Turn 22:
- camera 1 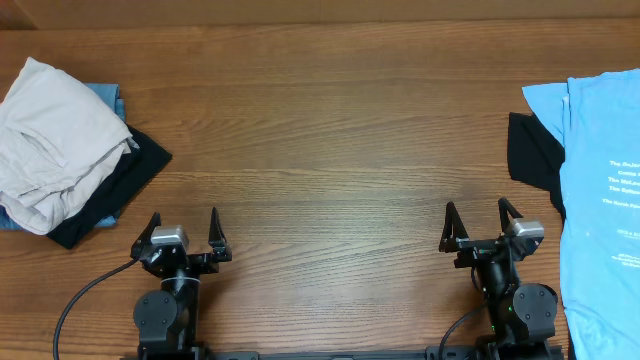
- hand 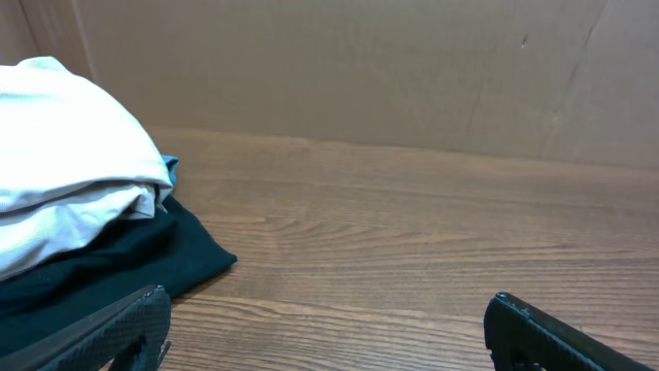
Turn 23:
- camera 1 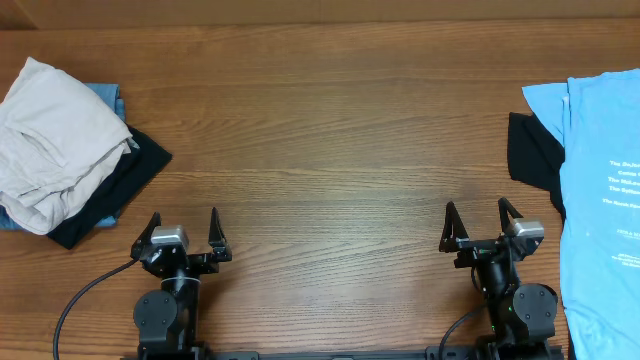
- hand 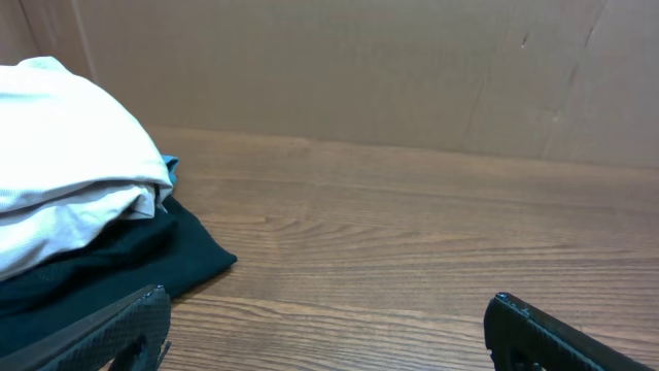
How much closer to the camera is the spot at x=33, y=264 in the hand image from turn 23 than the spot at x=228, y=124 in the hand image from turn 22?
394 millimetres.
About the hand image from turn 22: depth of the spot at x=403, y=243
381 millimetres.
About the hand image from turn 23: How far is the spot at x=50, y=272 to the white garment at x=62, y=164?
76 millimetres.
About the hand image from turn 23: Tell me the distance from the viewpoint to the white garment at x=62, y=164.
238 millimetres.
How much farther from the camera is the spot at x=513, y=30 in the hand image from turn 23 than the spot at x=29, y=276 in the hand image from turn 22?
305 millimetres.
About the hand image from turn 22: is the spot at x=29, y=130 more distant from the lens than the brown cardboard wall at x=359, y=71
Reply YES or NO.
NO.
